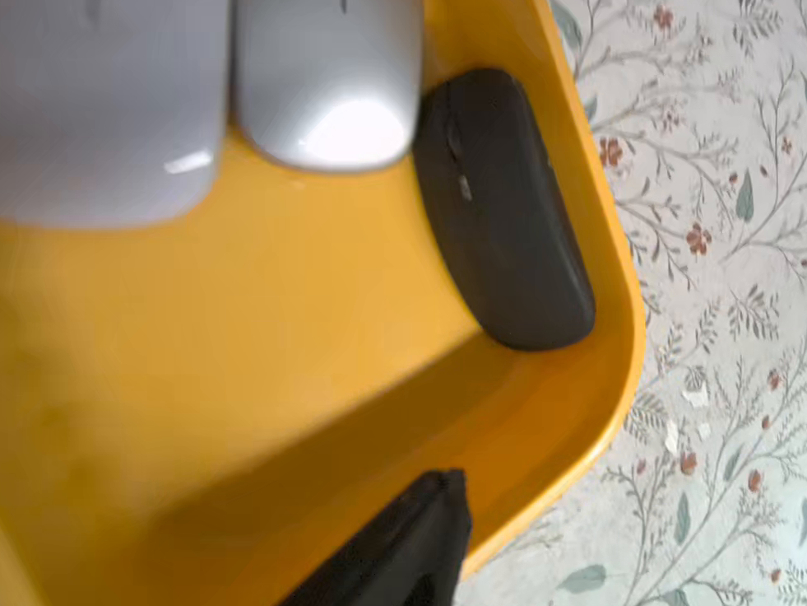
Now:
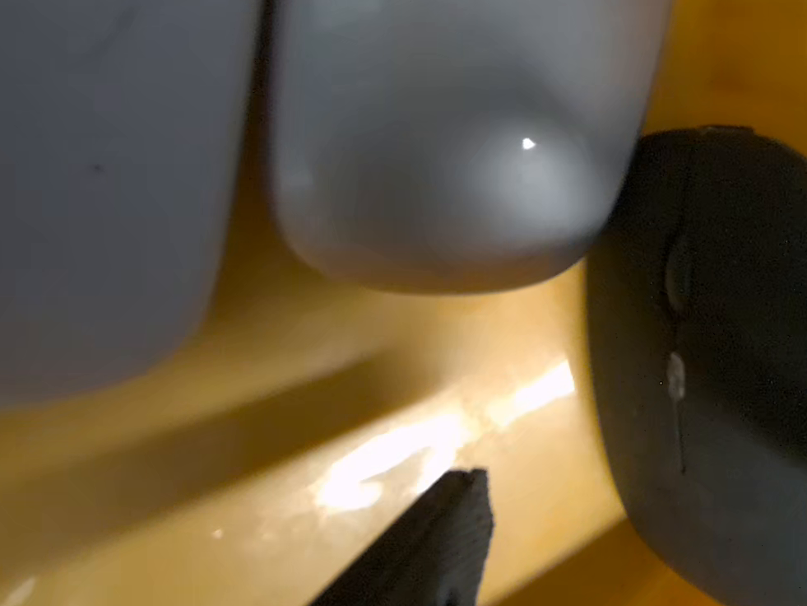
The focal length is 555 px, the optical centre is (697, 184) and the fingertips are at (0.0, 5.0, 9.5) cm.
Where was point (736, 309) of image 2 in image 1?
[482, 140]
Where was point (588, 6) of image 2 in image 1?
[377, 23]
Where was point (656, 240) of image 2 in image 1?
[440, 126]
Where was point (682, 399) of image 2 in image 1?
[471, 200]
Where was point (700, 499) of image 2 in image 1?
[496, 250]
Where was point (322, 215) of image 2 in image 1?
[266, 137]
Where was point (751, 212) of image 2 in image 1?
[479, 96]
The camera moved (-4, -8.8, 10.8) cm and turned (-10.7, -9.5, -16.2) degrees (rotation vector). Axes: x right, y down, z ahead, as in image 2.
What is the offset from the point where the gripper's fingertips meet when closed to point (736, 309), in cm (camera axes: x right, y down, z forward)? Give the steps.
In image 1: (482, 140)
Lens distortion: small
Corrected for the turn = (482, 140) rotated by (10.7, 9.5, 16.2) degrees = (610, -7)
Shift in y = -7 − 309 = -316 px
Pixels from centre = -7 − 184 = -191 px
Depth = (focal length × move down − pixels from centre × move ahead) ÷ shift = (555 × (-8.8) − (-191) × 10.8) ÷ (-316) = (-4884 − (-2062.8)) ÷ (-316) = -2821.2 ÷ (-316) = 8.9 cm
Right of the camera = (x − centre x) × depth ÷ focal length = (736 − 697) × 8.9 ÷ 555 = 0.6 cm
Down from the camera = (y − centre y) × depth ÷ focal length = (309 − 184) × 8.9 ÷ 555 = 2.0 cm
From the fingertips = (right, down, depth) − fingertips = (0.6, 2.0, 8.9) − (0.0, 5.0, 9.5) = (0.6, -3.0, -0.6) cm
Between the fingers? no
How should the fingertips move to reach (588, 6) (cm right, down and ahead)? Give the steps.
In image 1: (377, 23)
Lens distortion: small
Corrected for the turn = (377, 23) rotated by (10.7, 9.5, 16.2) degrees = (538, -154)
Shift in y = -154 − 6 = -160 px
Pixels from centre = -154 − 184 = -338 px
Depth = (focal length × move down − pixels from centre × move ahead) ÷ shift = (555 × (-8.8) − (-338) × 10.8) ÷ (-160) = (-4884 − (-3650.4)) ÷ (-160) = -1233.6 ÷ (-160) = 7.7 cm
Right of the camera ≈ -1.5 cm
Down from the camera ≈ -2.3 cm
From the fingertips = (right, down, depth) − fingertips = (-1.5, -2.3, 7.7) − (0.0, 5.0, 9.5) = (-1.5, -7.3, -1.8) cm
Between the fingers? no
